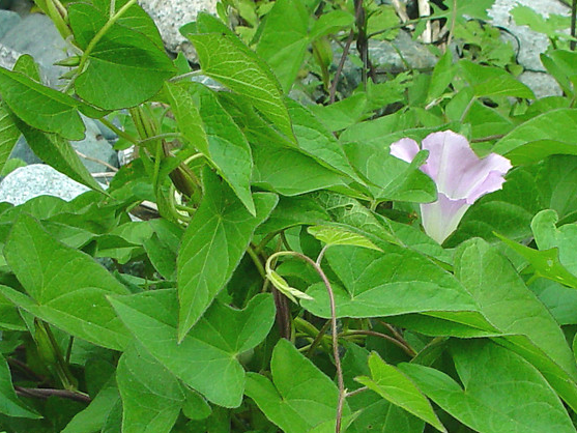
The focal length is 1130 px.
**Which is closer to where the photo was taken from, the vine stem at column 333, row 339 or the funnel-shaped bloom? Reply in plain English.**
Of the vine stem at column 333, row 339 and the funnel-shaped bloom, the camera is closer to the vine stem.

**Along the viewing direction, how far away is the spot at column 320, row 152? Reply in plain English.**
The camera is separated from the spot at column 320, row 152 by 51.3 cm.

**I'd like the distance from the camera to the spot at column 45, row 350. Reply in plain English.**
The camera sees the spot at column 45, row 350 at a depth of 55.0 cm.

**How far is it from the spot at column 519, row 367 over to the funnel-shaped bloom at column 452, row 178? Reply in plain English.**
Measured in 3D, the distance from the spot at column 519, row 367 to the funnel-shaped bloom at column 452, row 178 is 13.4 cm.

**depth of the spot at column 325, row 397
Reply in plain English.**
From where the picture was taken, the spot at column 325, row 397 is about 48.8 cm away.

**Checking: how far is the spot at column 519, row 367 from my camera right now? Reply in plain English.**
The spot at column 519, row 367 lies at roughly 49.1 cm from the camera.

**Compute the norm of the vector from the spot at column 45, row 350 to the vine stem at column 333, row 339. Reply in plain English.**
The real-world distance between the spot at column 45, row 350 and the vine stem at column 333, row 339 is approximately 15.5 cm.

